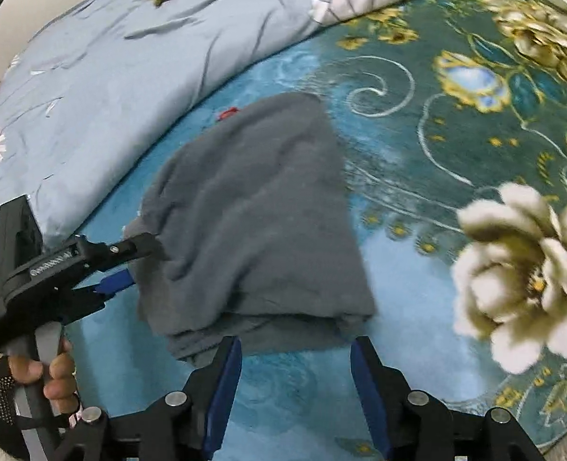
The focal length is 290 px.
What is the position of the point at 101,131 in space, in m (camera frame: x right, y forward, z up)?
(-0.295, 0.387, 0.171)

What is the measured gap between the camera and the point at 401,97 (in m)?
0.227

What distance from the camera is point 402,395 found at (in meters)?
0.073

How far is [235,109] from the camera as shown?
31.0 centimetres

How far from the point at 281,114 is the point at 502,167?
0.202 m

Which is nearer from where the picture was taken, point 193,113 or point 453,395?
point 453,395

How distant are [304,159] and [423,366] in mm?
201

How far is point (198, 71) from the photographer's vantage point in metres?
0.312

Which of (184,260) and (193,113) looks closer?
(184,260)

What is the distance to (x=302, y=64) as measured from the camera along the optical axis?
0.286 metres

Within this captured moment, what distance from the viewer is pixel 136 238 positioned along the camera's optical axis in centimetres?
24.7

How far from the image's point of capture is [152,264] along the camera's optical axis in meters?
0.268

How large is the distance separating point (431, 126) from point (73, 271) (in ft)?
1.069

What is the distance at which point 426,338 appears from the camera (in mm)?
195

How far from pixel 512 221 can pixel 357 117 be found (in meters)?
0.160

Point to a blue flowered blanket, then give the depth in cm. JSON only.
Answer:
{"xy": [389, 252], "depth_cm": 21.8}

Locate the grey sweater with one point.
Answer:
[258,227]

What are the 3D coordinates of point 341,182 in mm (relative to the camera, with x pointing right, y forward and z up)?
(48, 239, 41)

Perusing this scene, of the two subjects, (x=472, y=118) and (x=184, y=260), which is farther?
(x=184, y=260)
